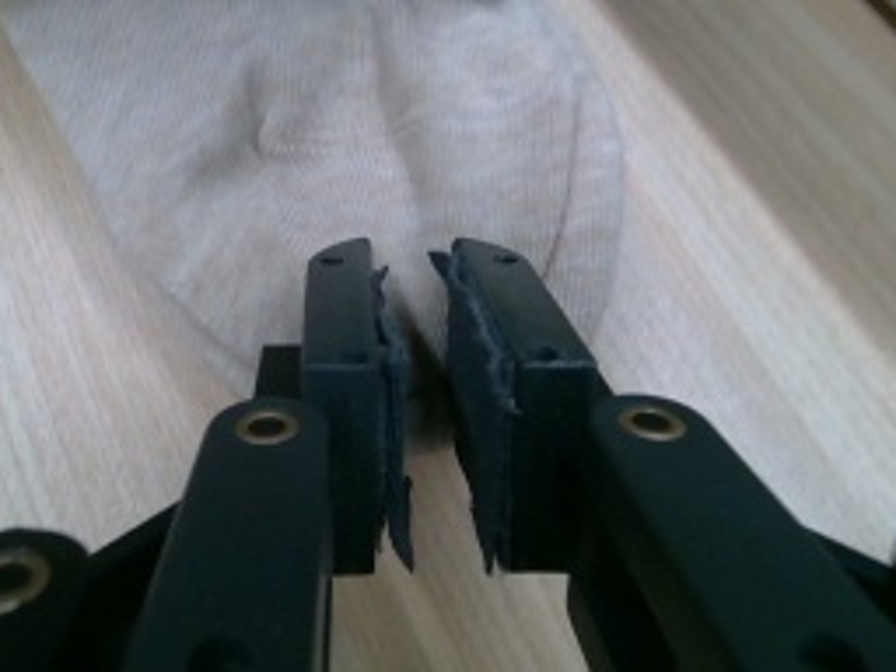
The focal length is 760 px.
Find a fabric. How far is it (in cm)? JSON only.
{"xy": [306, 99], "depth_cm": 10.7}
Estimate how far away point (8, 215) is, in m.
0.131
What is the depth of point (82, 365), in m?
0.121
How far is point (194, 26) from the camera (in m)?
0.114
